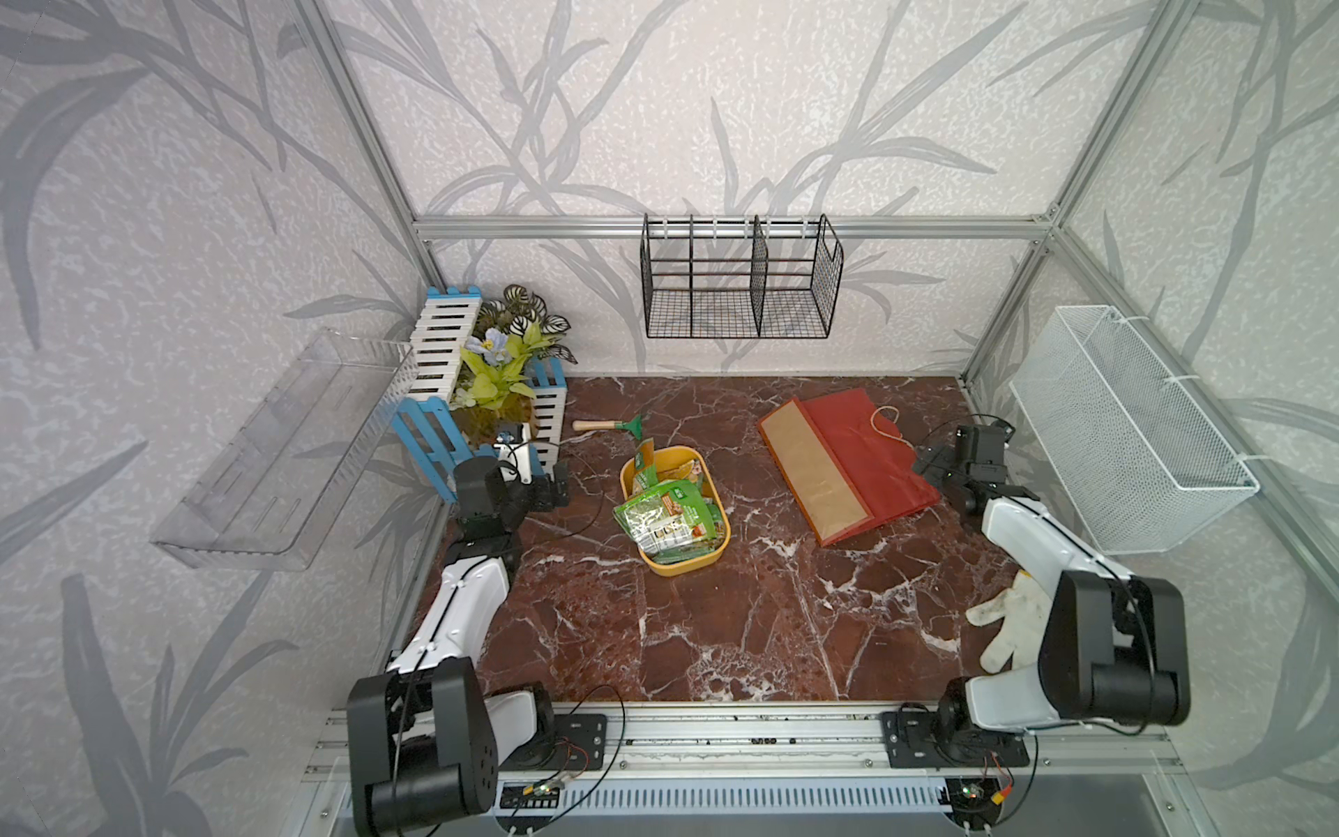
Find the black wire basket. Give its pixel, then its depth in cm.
(699, 277), 107.8 cm
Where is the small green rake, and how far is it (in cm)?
(636, 427), 116.1 cm
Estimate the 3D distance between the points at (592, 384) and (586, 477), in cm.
26.6
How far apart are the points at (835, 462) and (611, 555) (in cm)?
46.5
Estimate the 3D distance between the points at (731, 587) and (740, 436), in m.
0.340
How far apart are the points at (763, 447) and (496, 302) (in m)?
0.613
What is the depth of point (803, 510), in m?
0.997
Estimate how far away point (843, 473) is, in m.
0.994
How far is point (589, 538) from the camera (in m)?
0.962
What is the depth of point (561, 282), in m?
1.078
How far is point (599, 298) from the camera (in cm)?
111.4
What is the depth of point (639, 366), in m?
1.264
